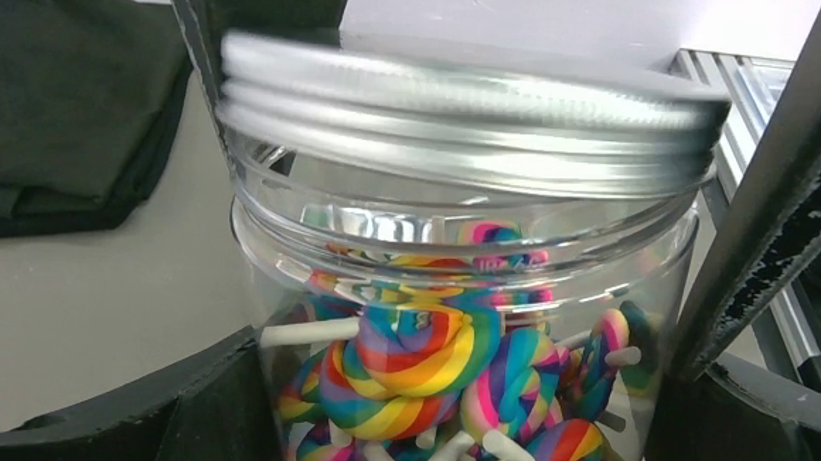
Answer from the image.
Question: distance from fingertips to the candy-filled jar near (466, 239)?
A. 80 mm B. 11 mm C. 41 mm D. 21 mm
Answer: A. 80 mm

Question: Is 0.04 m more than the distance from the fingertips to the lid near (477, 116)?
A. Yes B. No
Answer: B. No

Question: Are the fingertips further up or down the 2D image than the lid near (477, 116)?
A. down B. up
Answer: A. down

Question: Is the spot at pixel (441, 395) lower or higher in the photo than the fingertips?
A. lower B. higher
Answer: A. lower

